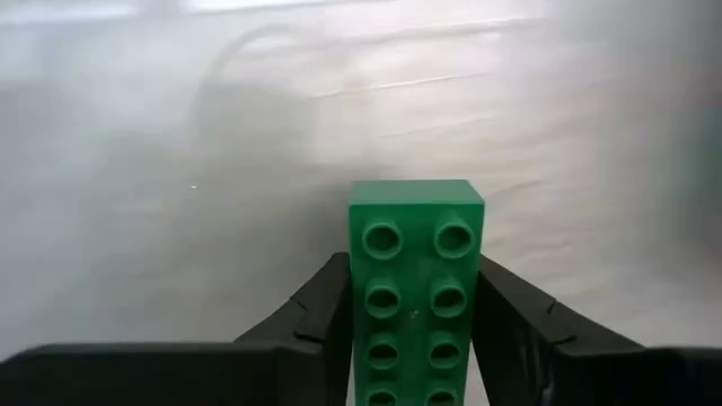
**Question:** Point to the long green block. If it isn't there, say can't see it.
**Answer:** <414, 248>

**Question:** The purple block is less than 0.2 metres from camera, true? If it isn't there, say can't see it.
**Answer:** can't see it

**Question:** Is the separation between the point at <261, 289> and the camera under 0.08 metres?
**Answer:** no

